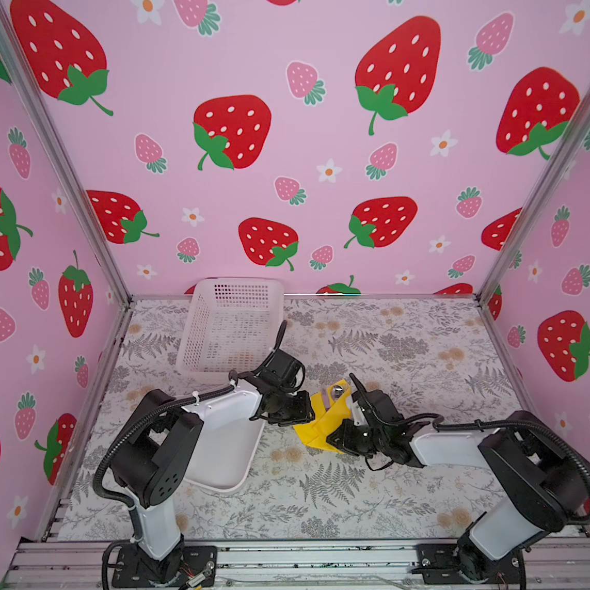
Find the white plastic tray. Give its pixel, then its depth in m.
(224, 463), 0.914 m
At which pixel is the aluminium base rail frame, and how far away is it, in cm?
(371, 580), 74.3 cm
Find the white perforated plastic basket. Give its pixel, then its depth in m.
(231, 323), 1.170 m
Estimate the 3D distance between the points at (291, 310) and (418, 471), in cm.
59.4
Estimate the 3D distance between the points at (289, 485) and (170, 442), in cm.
45.1
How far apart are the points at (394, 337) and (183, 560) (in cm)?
79.5
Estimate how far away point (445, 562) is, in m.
0.75
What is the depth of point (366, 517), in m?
0.82
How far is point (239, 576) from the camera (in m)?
0.74
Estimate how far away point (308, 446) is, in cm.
91.7
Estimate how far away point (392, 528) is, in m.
0.80
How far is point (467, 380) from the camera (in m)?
1.04
